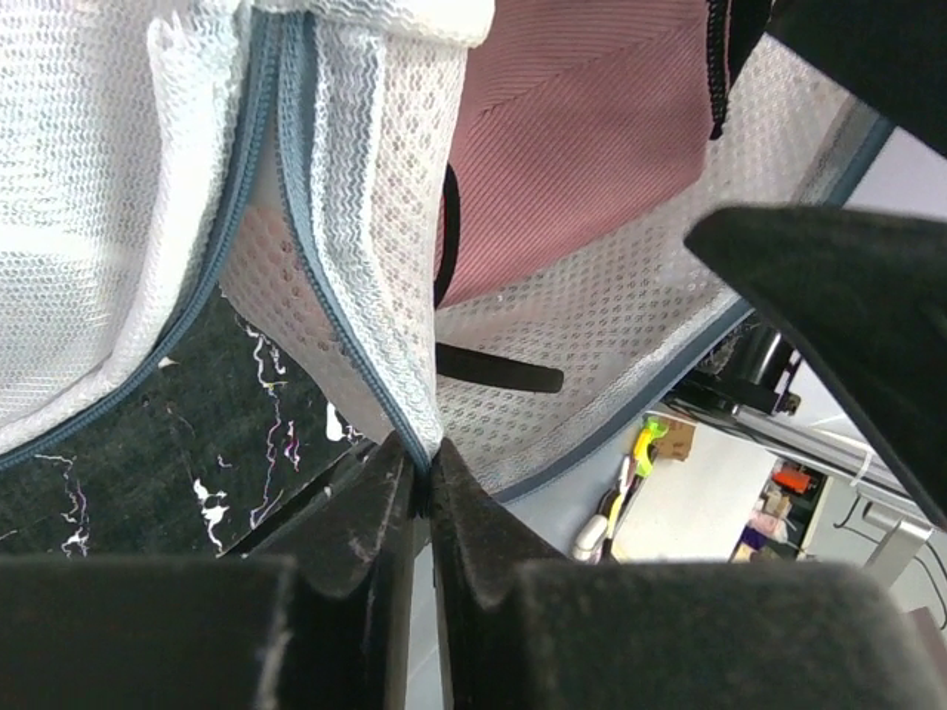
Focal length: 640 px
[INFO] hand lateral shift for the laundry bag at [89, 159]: 1.9 inches to the left
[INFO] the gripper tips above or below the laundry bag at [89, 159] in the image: below
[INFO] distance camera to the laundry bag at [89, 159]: 3.7 inches
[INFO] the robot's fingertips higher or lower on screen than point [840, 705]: higher
